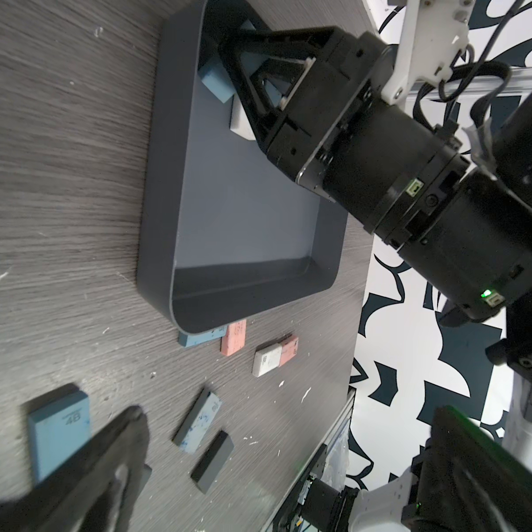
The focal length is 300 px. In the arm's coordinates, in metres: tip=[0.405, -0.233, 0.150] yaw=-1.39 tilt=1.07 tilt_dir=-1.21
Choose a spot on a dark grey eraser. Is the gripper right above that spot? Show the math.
Dark grey eraser: at (215, 457)
Where the gripper would land: (68, 319)
Error right in the image ≈ 0.090 m
Error up in the image ≈ -0.180 m
Image right, in the arm's axes = (cos(yaw), sin(yaw)) = (cos(-1.39), sin(-1.39)) = (0.180, -0.984)
Image up, in the arm's axes = (-sin(yaw), cos(yaw)) = (0.984, 0.180)
Move = error right * image right + error up * image up = 0.090 * (0.180, -0.984) + (-0.180) * (0.984, 0.180) = (-0.161, -0.121) m
Goal = tip + move = (0.405, -0.233) + (-0.161, -0.121) = (0.244, -0.354) m
Distance to move = sqrt((-0.161)^2 + (-0.121)^2) = 0.201 m
Lined up (within 0.02 m)? 0.201 >= 0.02, so no
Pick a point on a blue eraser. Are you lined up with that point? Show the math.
Blue eraser: at (59, 424)
Where the gripper would land: (68, 319)
Error right in the image ≈ -0.017 m
Error up in the image ≈ -0.046 m
Image right, in the arm's axes = (cos(yaw), sin(yaw)) = (cos(-1.39), sin(-1.39)) = (0.180, -0.984)
Image up, in the arm's axes = (-sin(yaw), cos(yaw)) = (0.984, 0.180)
Move = error right * image right + error up * image up = -0.017 * (0.180, -0.984) + (-0.046) * (0.984, 0.180) = (-0.048, 0.008) m
Goal = tip + move = (0.405, -0.233) + (-0.048, 0.008) = (0.357, -0.225) m
Distance to move = sqrt((-0.048)^2 + 0.008^2) = 0.049 m
Lined up (within 0.02 m)? 0.049 >= 0.02, so no
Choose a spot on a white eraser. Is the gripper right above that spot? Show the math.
White eraser: at (268, 357)
Where the gripper would land: (68, 319)
Error right in the image ≈ 0.180 m
Error up in the image ≈ -0.129 m
Image right, in the arm's axes = (cos(yaw), sin(yaw)) = (cos(-1.39), sin(-1.39)) = (0.180, -0.984)
Image up, in the arm's axes = (-sin(yaw), cos(yaw)) = (0.984, 0.180)
Move = error right * image right + error up * image up = 0.180 * (0.180, -0.984) + (-0.129) * (0.984, 0.180) = (-0.095, -0.200) m
Goal = tip + move = (0.405, -0.233) + (-0.095, -0.200) = (0.310, -0.433) m
Distance to move = sqrt((-0.095)^2 + (-0.200)^2) = 0.221 m
Lined up (within 0.02 m)? 0.221 >= 0.02, so no
